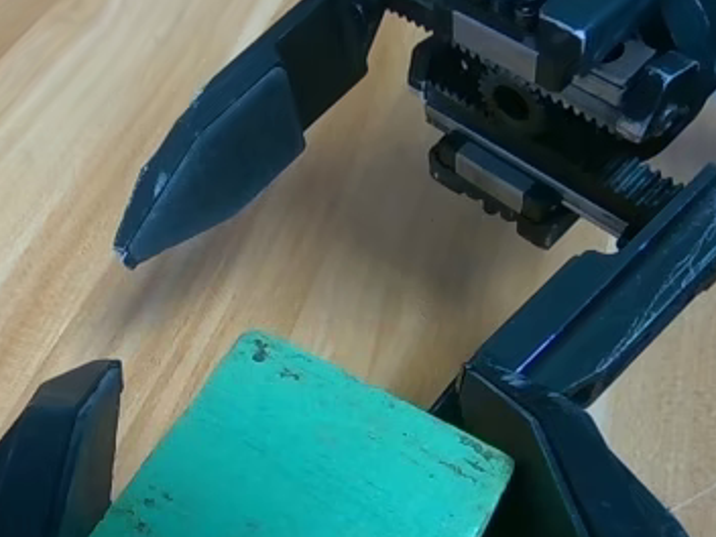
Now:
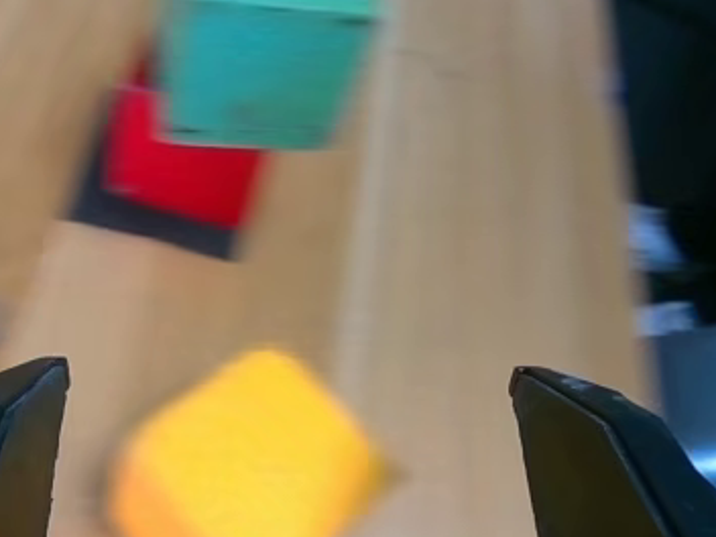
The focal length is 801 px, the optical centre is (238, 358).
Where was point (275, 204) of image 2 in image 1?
out of view
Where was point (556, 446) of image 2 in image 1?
on the gripper
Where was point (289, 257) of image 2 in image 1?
out of view
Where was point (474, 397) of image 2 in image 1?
out of view
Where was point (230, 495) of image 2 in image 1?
out of view
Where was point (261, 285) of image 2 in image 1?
out of view
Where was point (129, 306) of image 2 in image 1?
out of view
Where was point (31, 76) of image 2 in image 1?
out of view
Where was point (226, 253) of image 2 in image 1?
out of view
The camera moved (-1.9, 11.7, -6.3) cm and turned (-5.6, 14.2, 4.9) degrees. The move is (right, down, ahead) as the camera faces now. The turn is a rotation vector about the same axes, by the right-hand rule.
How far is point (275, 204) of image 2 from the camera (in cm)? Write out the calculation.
In image 1: out of view, so can't triangulate
Depth ≈ 23.3 cm
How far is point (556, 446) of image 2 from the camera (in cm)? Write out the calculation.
In image 1: it moves with the camera, so can't triangulate
Depth ≈ 10.9 cm
